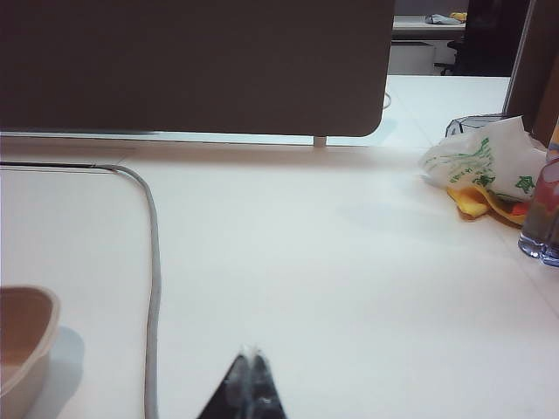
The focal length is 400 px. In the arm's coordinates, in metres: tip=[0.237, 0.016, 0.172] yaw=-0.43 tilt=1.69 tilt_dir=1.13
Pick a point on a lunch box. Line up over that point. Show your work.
Lunch box: at (24, 346)
Where the gripper would land: below the image
Gap right in the image ≈ -0.191 m
Gap up in the image ≈ 0.149 m
Image right, in the arm's axes = (cos(yaw), sin(yaw)) = (cos(-0.43), sin(-0.43)) = (0.909, -0.417)
Image up, in the arm's axes = (-sin(yaw), cos(yaw)) = (0.417, 0.909)
Move = gap right * image right + gap up * image up = -0.191 * (0.909, -0.417) + 0.149 * (0.417, 0.909) = (-0.111, 0.215) m
Goal = tip + move = (0.237, 0.016) + (-0.111, 0.215) = (0.126, 0.231) m
Length of the move = sqrt((-0.111)^2 + 0.215^2) = 0.242 m
Lined up already (within 0.02 m)? 0.242 >= 0.02, so no
